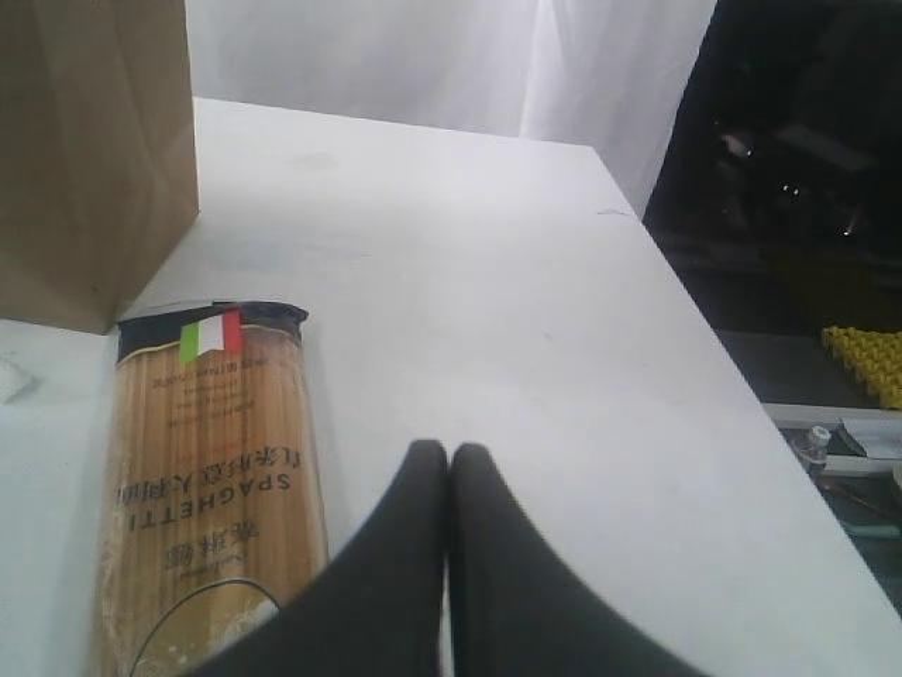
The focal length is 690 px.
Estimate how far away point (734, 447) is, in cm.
38.9
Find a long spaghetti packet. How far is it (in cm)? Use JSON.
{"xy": [205, 467], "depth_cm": 29.2}
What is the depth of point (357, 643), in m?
0.062
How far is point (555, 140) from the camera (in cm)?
83.1
